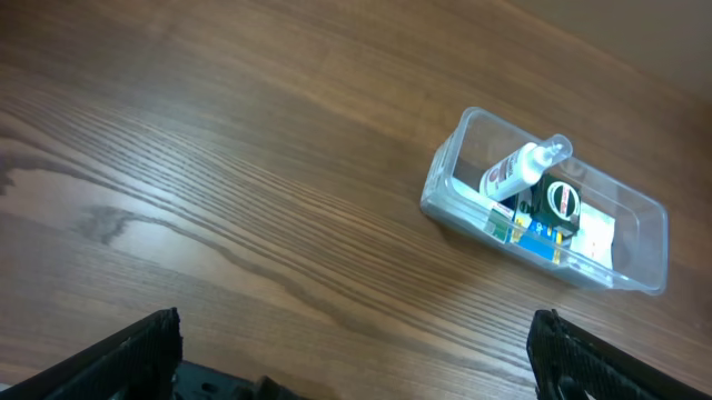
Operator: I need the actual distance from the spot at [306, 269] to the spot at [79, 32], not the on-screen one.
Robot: About 416 mm.
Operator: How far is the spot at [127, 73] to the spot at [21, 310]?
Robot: Close to 290 mm.
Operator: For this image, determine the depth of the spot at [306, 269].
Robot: Its depth is about 433 mm.
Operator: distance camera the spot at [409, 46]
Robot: It's 586 mm away.
